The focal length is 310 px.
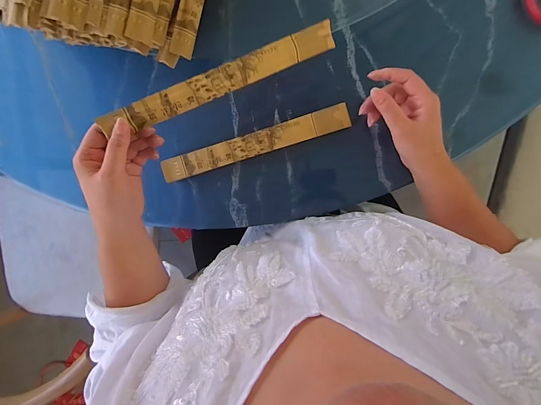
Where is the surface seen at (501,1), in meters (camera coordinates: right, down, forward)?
(0.293, -0.255, 0.392)

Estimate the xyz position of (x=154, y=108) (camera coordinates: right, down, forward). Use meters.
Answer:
(-0.119, -0.097, 0.318)

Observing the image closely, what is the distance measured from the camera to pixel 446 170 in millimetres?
365

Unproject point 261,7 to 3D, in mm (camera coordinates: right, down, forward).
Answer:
(-12, -267, 422)

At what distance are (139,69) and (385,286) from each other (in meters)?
0.439

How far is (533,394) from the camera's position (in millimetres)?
178

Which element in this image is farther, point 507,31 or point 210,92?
point 507,31

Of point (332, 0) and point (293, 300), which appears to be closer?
point (293, 300)

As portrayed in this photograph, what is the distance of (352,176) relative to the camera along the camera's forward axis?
816 millimetres

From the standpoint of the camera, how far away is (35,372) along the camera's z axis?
1.635 m

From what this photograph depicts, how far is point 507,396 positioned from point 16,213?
1104mm

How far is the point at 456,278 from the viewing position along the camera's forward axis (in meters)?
0.256

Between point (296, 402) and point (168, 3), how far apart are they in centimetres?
43.0

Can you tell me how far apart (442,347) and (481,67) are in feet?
1.208

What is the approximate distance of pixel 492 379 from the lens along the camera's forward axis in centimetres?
18.7

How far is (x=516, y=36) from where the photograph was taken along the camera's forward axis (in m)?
0.392

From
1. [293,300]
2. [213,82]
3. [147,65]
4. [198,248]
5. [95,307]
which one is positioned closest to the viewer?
[293,300]

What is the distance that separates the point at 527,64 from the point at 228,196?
1.411 feet

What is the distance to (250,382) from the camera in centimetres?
21.8

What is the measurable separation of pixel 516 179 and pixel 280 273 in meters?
0.708

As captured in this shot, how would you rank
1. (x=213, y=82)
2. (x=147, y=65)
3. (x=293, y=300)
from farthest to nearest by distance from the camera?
(x=147, y=65), (x=213, y=82), (x=293, y=300)

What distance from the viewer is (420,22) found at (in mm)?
414
